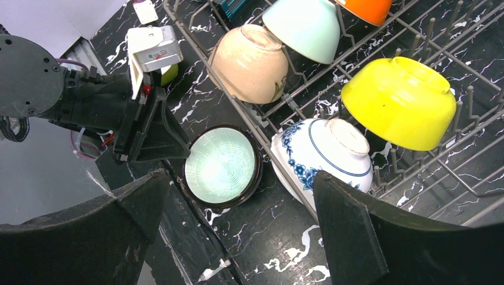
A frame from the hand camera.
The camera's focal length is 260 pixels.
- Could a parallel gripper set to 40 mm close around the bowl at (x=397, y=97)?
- No
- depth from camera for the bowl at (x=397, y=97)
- 23.2 cm
